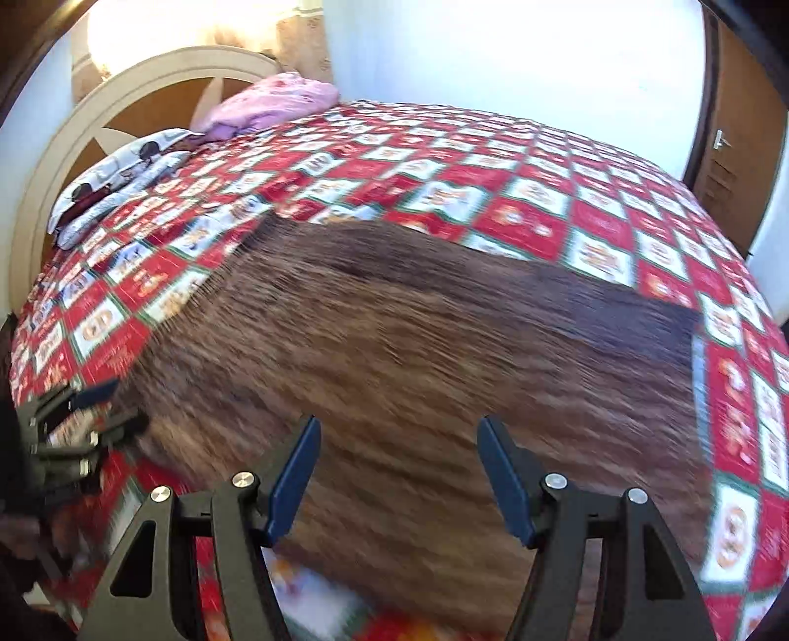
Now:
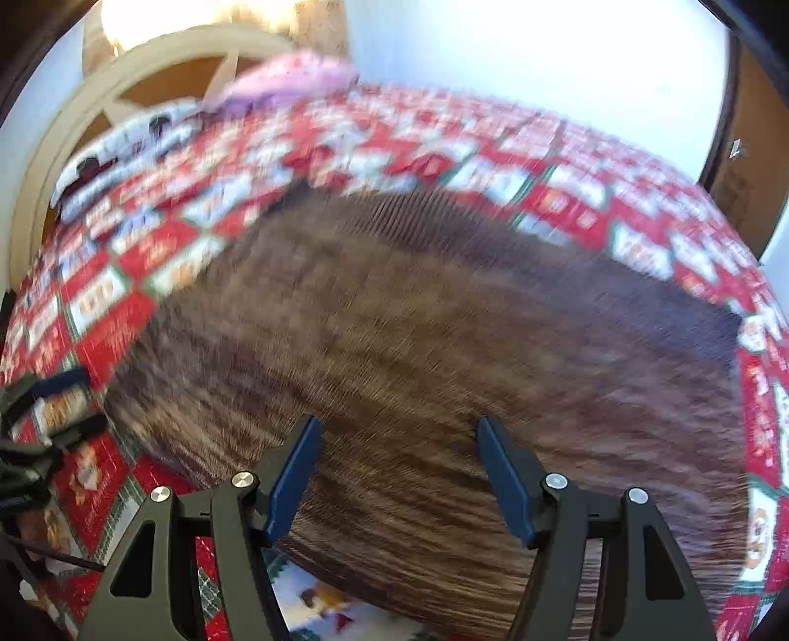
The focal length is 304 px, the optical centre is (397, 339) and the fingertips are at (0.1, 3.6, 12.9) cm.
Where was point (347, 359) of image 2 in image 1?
[303, 374]
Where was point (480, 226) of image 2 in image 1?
[425, 248]
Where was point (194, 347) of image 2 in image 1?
[180, 368]
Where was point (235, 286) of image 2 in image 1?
[213, 314]
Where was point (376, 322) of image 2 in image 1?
[328, 341]
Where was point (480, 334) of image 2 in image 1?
[422, 348]
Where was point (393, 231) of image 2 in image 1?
[344, 260]
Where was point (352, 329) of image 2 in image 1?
[309, 348]
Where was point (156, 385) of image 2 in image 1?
[152, 402]
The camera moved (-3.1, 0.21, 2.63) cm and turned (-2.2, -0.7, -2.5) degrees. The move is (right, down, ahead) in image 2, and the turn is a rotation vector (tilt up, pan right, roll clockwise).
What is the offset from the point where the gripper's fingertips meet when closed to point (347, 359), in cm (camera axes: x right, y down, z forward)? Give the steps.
In image 1: (303, 374)
Lens distortion: too large to triangulate
Depth ≈ 14.5 cm
Right of the camera = (x - centre x) × depth / focal length = (347 - 397) × 14.5 / 304 = -2.4 cm
Down from the camera = (y - centre y) × depth / focal length = (359 - 339) × 14.5 / 304 = 1.0 cm
Offset = (right, down, depth) - fingertips = (-2.4, 1.0, 14.5) - (0.1, 3.6, 12.9) = (-2.5, -2.6, 1.6) cm
Between the fingers? no
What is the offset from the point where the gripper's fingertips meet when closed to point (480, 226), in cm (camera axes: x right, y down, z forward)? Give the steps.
In image 1: (425, 248)
Lens distortion: too large to triangulate
Depth ≈ 18.7 cm
Right of the camera ≈ 5.6 cm
Down from the camera ≈ -7.5 cm
Offset = (right, down, depth) - fingertips = (5.6, -7.5, 18.7) - (0.1, 3.6, 12.9) = (5.5, -11.1, 5.8) cm
Between the fingers? no
